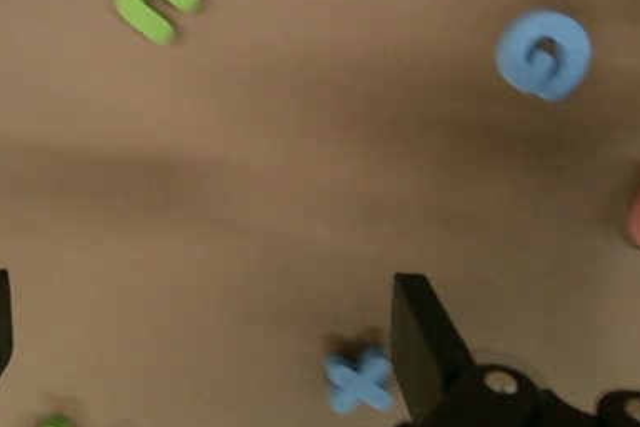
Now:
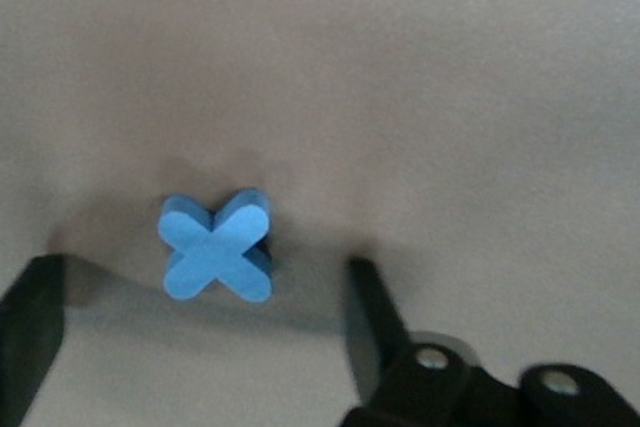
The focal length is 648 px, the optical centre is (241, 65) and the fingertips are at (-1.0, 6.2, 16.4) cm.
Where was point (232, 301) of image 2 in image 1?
[370, 410]
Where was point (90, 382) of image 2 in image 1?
out of view
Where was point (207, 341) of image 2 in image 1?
out of view
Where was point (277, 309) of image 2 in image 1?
[395, 410]
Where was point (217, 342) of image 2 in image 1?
out of view
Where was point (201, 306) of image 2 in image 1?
[353, 417]
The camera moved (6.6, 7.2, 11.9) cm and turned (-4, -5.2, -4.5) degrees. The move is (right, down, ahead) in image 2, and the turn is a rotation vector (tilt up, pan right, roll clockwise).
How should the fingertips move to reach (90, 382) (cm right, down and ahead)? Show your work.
Same point in image 1: out of view, so can't triangulate
Depth ≈ 16.0 cm
Right of the camera = (x - centre x) * depth / focal length = (90 - 241) * 16.0 / 648 = -3.7 cm
Down from the camera = (y - centre y) * depth / focal length = (382 - 65) * 16.0 / 648 = 7.8 cm
From the fingertips = (right, down, depth) - fingertips = (-3.7, 7.8, 16.0) - (-1.0, 6.2, 16.4) = (-2.7, 1.6, -0.4) cm
Between the fingers? maybe
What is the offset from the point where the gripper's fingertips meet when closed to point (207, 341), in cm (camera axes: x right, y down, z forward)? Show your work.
Same point in image 1: out of view, so can't triangulate
Depth ≈ 15.5 cm
Right of the camera = (x - centre x) * depth / focal length = (207 - 241) * 15.5 / 648 = -0.8 cm
Down from the camera = (y - centre y) * depth / focal length = (341 - 65) * 15.5 / 648 = 6.6 cm
From the fingertips = (right, down, depth) - fingertips = (-0.8, 6.6, 15.5) - (-1.0, 6.2, 16.4) = (0.2, 0.4, -0.9) cm
Between the fingers? yes
